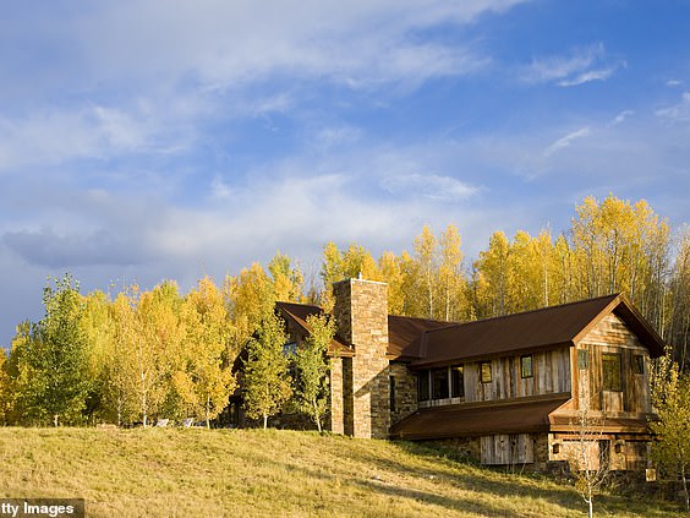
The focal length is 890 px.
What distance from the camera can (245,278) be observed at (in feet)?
245

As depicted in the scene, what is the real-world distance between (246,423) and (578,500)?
734 inches

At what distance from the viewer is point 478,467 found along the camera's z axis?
37.2 metres

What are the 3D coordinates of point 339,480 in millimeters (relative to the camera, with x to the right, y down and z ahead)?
(-185, 7455, 30032)

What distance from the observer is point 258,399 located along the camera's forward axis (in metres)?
39.9

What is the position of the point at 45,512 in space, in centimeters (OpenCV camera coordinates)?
(-771, 653, 2302)

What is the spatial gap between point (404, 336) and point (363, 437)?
657 cm

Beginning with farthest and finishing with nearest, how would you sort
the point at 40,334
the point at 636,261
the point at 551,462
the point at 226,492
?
the point at 636,261
the point at 40,334
the point at 551,462
the point at 226,492

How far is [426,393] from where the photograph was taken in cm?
4348

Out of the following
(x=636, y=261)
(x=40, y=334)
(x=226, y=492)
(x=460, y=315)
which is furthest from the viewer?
(x=460, y=315)

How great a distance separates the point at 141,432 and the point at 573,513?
1649cm

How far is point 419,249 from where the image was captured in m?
72.0

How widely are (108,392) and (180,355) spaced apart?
591 cm

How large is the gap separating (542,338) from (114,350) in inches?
877

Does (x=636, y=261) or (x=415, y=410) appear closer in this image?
(x=415, y=410)

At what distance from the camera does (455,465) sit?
36.6 m

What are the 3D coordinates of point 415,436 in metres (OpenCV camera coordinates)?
(3.21, 8.09, 40.67)

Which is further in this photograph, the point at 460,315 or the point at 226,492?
the point at 460,315

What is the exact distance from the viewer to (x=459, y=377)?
4198 cm

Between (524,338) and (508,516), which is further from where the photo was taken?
(524,338)

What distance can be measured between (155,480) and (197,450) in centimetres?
508

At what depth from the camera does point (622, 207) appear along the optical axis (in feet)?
197

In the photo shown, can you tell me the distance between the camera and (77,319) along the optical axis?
4243cm
